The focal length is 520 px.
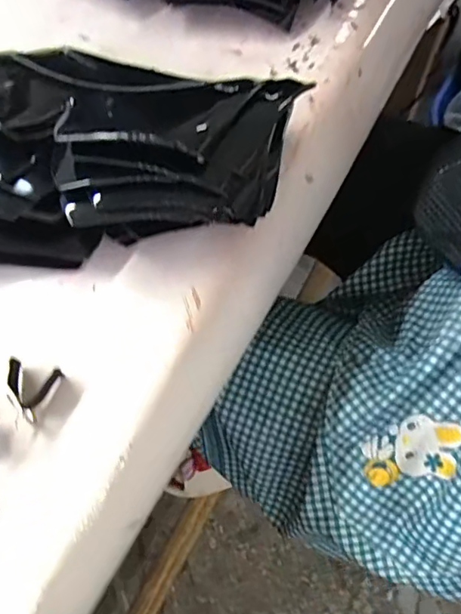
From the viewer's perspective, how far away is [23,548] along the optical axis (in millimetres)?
232

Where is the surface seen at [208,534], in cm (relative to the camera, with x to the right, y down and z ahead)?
(-3.6, 38.5, 84.2)

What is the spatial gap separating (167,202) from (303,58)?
0.153 meters

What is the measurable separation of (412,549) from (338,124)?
281 millimetres

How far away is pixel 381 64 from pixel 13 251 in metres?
0.273

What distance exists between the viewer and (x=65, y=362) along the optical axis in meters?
0.270

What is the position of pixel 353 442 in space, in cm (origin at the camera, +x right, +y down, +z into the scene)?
(8.3, 9.3, 35.0)

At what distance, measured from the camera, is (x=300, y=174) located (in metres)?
0.319

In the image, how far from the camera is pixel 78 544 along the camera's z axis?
0.237 metres

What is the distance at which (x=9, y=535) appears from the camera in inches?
9.19

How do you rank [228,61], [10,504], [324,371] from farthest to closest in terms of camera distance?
[324,371]
[228,61]
[10,504]

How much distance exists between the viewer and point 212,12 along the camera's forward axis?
342mm

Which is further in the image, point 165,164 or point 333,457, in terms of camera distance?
point 333,457

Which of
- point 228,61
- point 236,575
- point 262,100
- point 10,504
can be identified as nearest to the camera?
point 10,504

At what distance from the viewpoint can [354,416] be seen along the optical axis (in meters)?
0.344

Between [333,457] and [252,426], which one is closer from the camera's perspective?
[333,457]

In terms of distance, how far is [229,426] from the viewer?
0.396m

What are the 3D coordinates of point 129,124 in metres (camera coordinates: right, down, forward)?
(-0.051, -0.091, 0.275)

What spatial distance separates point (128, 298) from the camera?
284 millimetres

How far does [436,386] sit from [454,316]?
0.047m

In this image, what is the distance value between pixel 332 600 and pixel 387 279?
61.5 centimetres

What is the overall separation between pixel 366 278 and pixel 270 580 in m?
0.607

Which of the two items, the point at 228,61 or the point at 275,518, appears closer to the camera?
the point at 228,61
